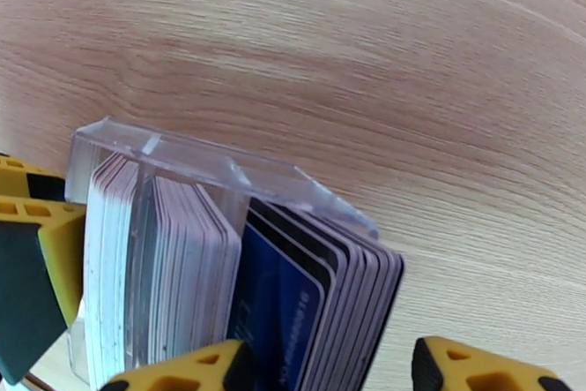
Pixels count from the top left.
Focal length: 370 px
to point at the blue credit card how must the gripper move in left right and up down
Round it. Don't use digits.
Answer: left by one centimetre / up by two centimetres
